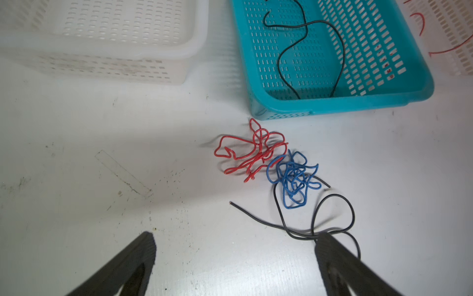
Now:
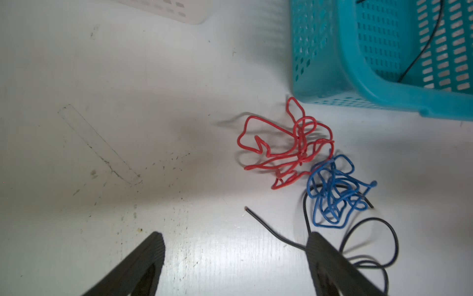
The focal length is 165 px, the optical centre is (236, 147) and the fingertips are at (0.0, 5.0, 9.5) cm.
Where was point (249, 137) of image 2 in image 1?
[222, 150]
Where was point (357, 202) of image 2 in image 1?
[313, 183]
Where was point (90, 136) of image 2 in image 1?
[116, 168]
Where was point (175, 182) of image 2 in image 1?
[176, 191]
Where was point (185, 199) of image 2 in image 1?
[184, 202]
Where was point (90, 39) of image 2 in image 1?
[112, 107]
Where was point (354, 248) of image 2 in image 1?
[322, 222]
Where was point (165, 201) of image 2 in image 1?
[170, 205]
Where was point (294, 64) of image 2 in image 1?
[248, 96]
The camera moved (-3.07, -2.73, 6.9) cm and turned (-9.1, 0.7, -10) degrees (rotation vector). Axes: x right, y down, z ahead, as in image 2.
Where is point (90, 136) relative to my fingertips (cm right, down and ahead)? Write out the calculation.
In image 1: (116, 168)
Lens distortion: small
Without the rotation = (116, 168) rotated by (9.1, -0.7, 10) degrees = (113, 120)
Shift in x = 113 - 90 = 23 px
Pixels from centre = 113 - 236 = -123 px
Depth = (focal length * move right - pixels from centre * move ahead) / shift = (165 * (-3.07) - (-123) * 6.9) / 23 = (-506.55 - (-848.7)) / 23 = 342.15 / 23 = 14.9 cm
Right of the camera = (x - centre x) * depth / focal length = (90 - 236) * 14.9 / 165 = -13.2 cm
Down from the camera = (y - centre y) * depth / focal length = (136 - 147) * 14.9 / 165 = -1.0 cm
From the fingertips = (right, down, depth) - fingertips = (-13.2, -1.0, 14.9) - (0.0, 5.0, 9.5) = (-13.2, -6.0, 5.4) cm
Between the fingers? no
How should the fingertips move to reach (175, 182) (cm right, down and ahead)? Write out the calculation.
In image 1: (176, 191)
Lens distortion: small
Without the rotation = (176, 191) rotated by (9.1, -0.7, 10) degrees = (171, 153)
Shift in y = 153 - 182 = -29 px
Pixels from centre = 153 - 147 = 6 px
Depth = (focal length * move down - pixels from centre * move ahead) / shift = (165 * (-2.73) - 6 * 6.9) / (-29) = (-450.45 - 41.4) / (-29) = -491.85 / (-29) = 17.0 cm
Right of the camera ~ -6.2 cm
Down from the camera ~ 3.4 cm
From the fingertips = (right, down, depth) - fingertips = (-6.2, 3.4, 17.0) - (0.0, 5.0, 9.5) = (-6.2, -1.6, 7.5) cm
Between the fingers? no
